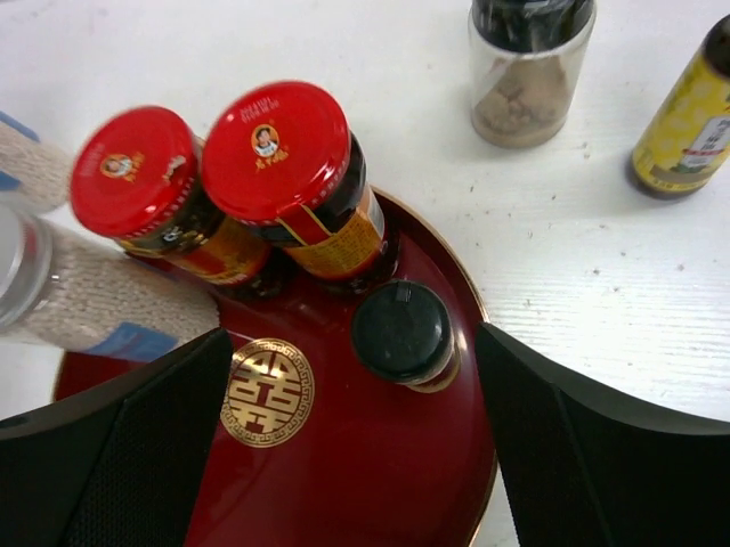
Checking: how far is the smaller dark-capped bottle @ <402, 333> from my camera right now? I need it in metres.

Maybe 0.176 metres.

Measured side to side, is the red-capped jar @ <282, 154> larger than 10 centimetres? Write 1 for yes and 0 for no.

0

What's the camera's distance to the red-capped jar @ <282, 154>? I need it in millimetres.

I'd estimate 181 millimetres.

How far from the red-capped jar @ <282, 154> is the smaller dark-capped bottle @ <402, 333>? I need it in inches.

Best guess: 3.4 inches.

